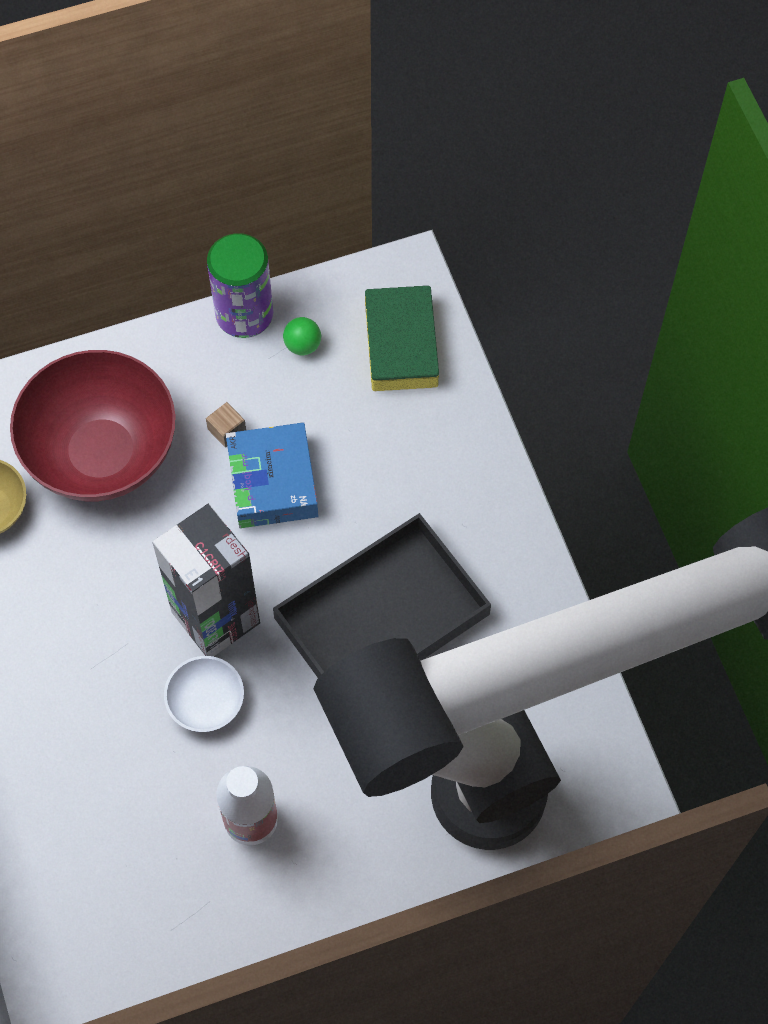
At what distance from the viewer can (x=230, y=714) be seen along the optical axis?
6.417 feet

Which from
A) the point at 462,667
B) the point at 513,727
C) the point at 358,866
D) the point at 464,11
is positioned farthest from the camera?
the point at 464,11

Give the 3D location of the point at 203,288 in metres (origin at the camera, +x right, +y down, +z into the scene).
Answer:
(-0.250, -0.309, 2.631)

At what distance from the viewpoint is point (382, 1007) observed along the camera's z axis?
6.151ft

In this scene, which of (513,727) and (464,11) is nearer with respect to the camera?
(513,727)

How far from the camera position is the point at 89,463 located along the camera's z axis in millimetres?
2082

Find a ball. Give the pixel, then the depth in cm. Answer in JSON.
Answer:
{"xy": [302, 336], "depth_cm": 210.7}

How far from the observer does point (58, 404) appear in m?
2.092

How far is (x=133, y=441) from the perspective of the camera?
2.093m

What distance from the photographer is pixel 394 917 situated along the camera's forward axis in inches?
62.89

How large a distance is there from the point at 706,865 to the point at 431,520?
0.491 m

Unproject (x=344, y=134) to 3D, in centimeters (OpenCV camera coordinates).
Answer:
(-5.0, -48.0, 242.0)

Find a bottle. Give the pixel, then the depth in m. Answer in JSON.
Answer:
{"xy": [247, 805], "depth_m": 1.815}

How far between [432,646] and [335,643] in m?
0.104

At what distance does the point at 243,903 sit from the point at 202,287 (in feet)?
3.356

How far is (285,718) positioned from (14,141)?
76.0 centimetres

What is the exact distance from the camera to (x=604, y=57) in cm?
336.6

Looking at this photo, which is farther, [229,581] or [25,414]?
[25,414]

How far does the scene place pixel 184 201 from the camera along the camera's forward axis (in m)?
2.430
